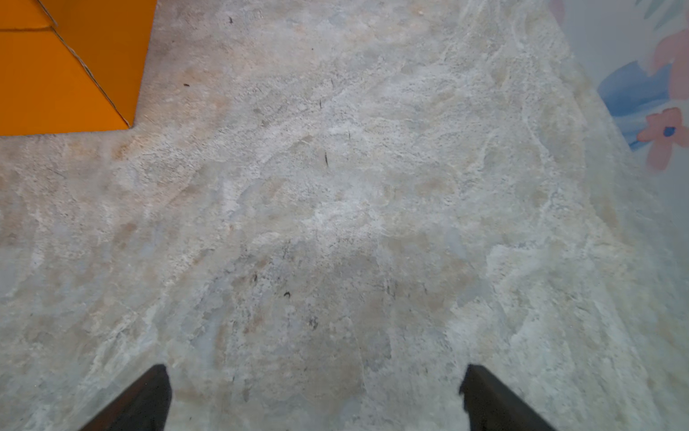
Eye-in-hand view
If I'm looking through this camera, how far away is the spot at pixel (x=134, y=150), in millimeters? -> 206
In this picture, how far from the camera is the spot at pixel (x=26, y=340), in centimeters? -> 16
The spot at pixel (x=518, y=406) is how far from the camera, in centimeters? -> 8
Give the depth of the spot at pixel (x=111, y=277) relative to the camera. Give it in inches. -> 7
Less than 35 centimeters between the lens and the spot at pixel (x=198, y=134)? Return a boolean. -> true
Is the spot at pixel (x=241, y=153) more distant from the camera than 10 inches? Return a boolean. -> false
